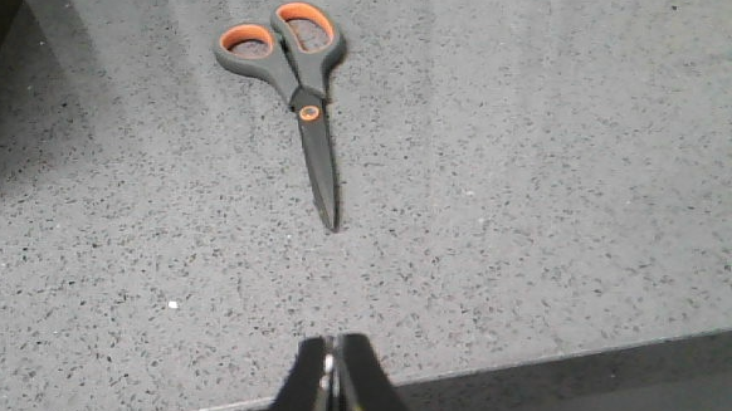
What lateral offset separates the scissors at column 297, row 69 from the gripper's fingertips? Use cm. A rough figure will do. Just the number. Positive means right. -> -2
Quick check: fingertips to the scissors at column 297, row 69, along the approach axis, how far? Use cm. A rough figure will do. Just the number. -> 27
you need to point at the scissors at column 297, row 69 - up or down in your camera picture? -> up
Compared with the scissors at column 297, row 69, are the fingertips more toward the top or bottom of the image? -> bottom
